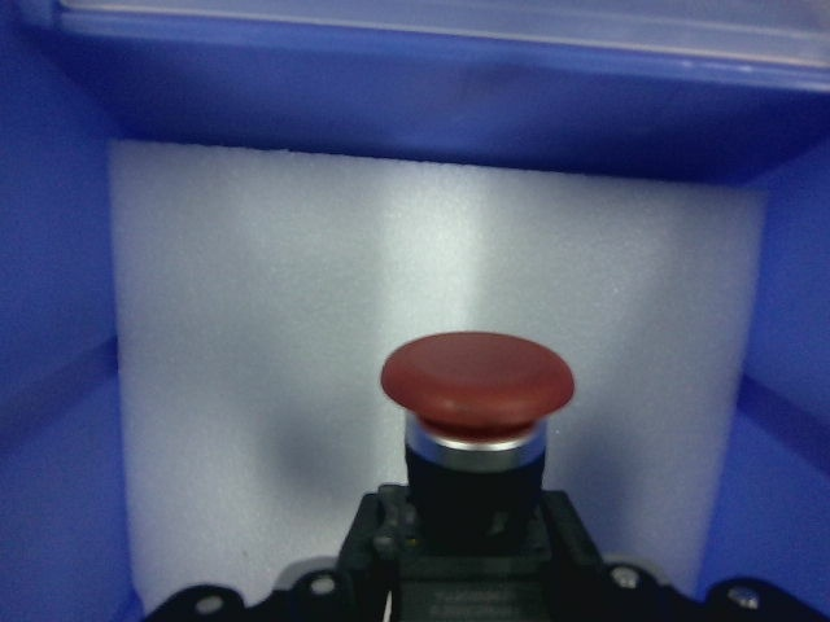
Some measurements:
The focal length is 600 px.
The end effector points straight at the red-capped button after shifting zero centimetres to the right and four centimetres up.
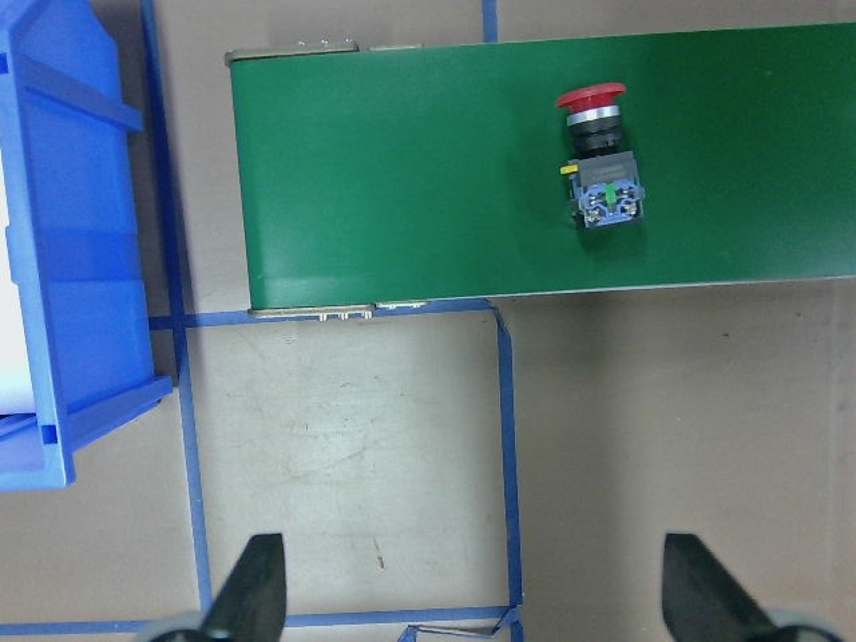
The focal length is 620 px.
The end effector points straight at the red-capped button after shifting eight centimetres to the right and sixteen centimetres up.
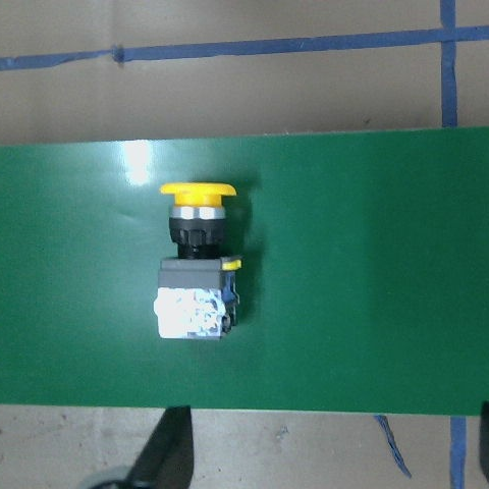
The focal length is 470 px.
The end effector points straight at the yellow-capped button at (196,194) after shifting seven centimetres to the left and seven centimetres up.
